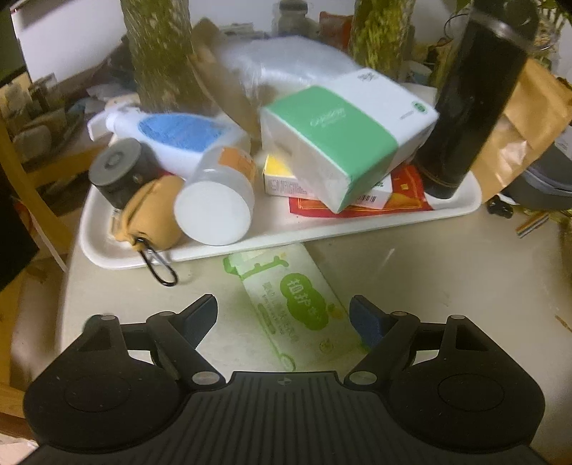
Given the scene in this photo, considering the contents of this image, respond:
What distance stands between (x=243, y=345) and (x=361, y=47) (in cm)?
32.8

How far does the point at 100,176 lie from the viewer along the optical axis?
191mm

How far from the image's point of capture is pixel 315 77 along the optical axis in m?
0.222

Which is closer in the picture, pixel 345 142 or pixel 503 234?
pixel 345 142

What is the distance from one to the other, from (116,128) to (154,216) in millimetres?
182

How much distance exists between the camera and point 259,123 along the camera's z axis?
0.228 m

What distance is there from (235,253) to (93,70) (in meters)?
0.797

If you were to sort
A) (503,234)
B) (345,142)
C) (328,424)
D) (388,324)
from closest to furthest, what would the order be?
1. (328,424)
2. (388,324)
3. (345,142)
4. (503,234)

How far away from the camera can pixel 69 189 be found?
0.526 m

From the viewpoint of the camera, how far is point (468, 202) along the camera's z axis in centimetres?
24.2

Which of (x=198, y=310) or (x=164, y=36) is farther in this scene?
(x=164, y=36)

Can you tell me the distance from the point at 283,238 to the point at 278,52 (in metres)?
0.222

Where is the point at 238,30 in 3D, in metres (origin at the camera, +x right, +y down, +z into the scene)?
(-0.112, -0.510, 0.499)

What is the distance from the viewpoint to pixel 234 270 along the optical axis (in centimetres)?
19.1

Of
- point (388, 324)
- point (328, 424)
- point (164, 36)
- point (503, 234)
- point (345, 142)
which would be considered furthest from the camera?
point (503, 234)

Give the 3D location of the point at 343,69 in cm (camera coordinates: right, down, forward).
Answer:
(6.1, -17.5, 23.0)

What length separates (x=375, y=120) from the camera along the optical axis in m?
0.173

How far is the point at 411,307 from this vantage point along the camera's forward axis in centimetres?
18.9

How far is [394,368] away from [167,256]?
16.7 cm

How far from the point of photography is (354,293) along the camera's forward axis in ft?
0.639

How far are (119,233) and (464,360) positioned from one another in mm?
218

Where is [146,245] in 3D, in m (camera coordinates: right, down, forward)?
(-0.095, 0.005, 0.167)

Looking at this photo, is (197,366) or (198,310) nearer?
(197,366)
